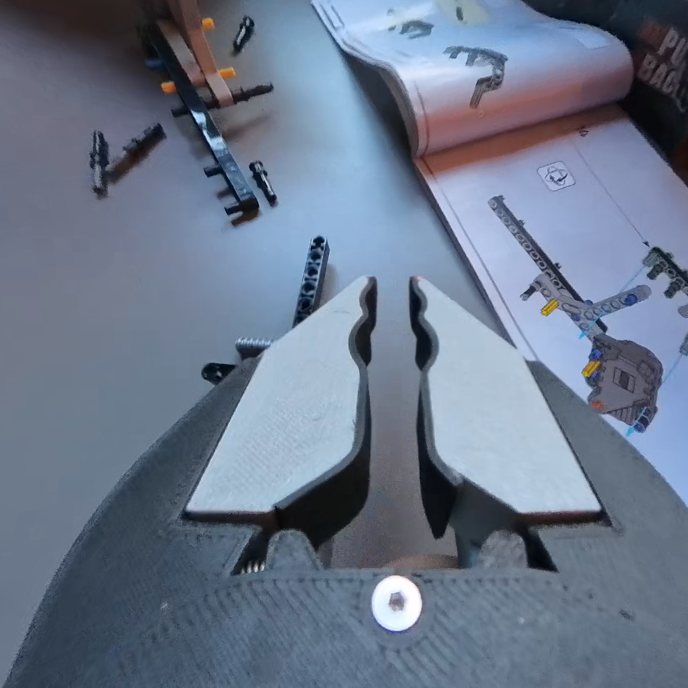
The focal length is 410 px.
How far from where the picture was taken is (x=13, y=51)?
11.00 inches

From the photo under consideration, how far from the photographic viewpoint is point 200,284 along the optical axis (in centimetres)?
20.4

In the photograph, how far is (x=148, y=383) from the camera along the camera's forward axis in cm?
18.8

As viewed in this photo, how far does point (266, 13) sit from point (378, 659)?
0.348 metres

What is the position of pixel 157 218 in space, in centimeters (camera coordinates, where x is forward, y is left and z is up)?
(22.0, 9.3, 6.5)

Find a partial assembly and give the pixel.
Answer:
[201,95]

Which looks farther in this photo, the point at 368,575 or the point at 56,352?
the point at 56,352

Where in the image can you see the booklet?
[595, 254]

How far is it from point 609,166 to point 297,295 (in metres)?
0.178

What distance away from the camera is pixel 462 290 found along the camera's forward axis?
0.188 meters

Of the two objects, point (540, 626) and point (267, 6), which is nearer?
point (540, 626)

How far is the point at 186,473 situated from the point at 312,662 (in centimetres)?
3.7

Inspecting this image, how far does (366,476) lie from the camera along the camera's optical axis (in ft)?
0.252

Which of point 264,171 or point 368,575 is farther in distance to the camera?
point 264,171

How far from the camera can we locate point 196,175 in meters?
0.229

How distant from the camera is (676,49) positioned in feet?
0.571

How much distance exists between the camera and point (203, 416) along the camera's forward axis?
0.280ft

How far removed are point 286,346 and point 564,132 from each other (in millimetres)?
209

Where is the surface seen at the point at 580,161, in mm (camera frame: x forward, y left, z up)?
(202, -128, 99)
